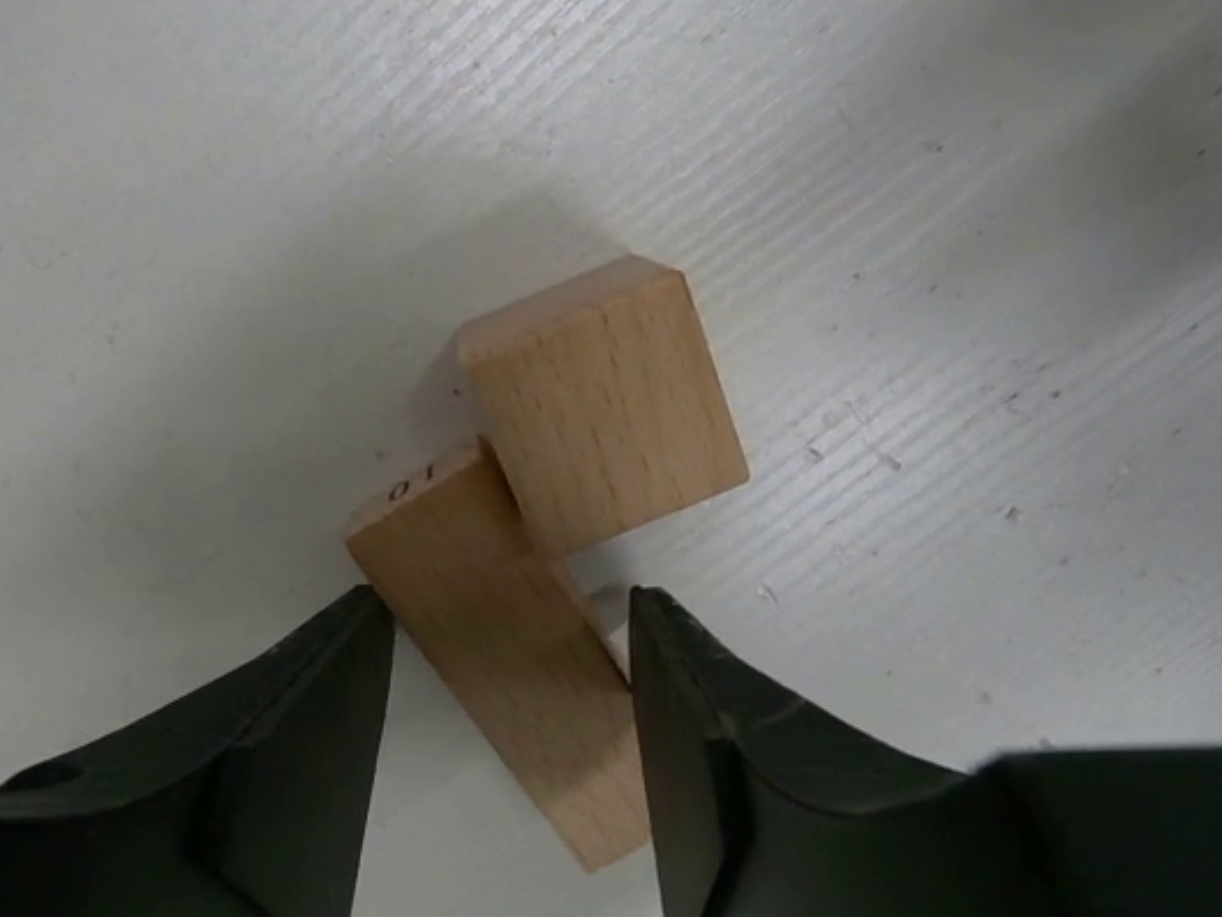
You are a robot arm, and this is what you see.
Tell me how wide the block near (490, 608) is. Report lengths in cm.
about 2.4cm

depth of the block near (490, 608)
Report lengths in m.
about 0.136m

